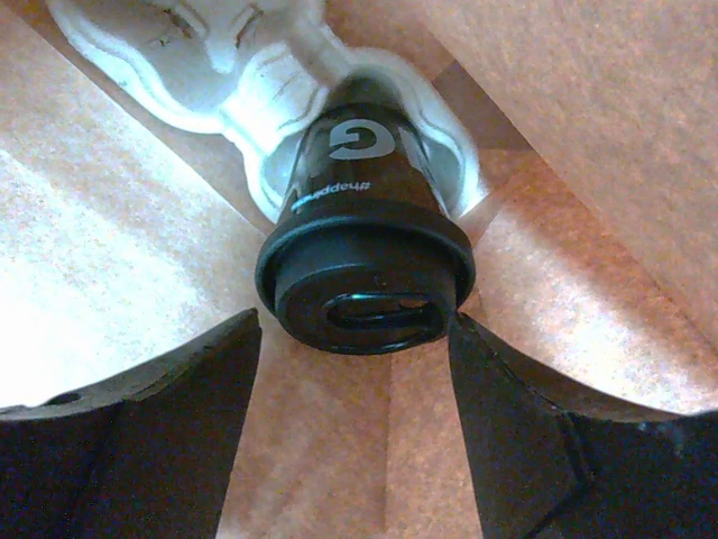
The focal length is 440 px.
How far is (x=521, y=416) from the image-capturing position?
7.9cm

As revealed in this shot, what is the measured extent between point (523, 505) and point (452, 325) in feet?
0.228

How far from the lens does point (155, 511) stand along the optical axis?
0.080 meters

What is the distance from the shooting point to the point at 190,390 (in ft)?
0.307

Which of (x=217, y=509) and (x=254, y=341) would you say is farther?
(x=254, y=341)

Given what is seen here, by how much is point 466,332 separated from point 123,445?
8.7cm

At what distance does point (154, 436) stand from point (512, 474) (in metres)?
0.067

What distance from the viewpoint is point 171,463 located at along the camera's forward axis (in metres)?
0.085

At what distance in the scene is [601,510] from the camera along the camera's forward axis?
5.7 cm

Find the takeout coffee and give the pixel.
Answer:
[351, 170]

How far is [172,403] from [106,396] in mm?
13

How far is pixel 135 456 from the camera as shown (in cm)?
7.3

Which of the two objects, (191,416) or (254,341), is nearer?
(191,416)

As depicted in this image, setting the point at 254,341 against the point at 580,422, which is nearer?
the point at 580,422

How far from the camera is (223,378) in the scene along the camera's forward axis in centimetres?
11.5

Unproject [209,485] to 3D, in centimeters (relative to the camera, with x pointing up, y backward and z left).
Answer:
(-5.2, -10.5, 3.8)

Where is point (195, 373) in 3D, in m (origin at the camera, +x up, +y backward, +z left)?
(-0.023, -0.097, 0.038)

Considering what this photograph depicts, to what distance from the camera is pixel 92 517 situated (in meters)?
0.065

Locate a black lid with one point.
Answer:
[364,281]
